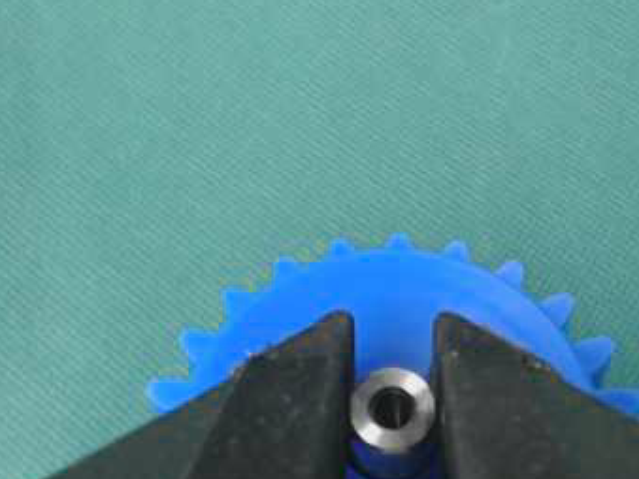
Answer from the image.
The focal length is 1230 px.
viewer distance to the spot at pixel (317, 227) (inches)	9
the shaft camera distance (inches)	6
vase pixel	Not in the image.
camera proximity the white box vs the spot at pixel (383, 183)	No white box visible.
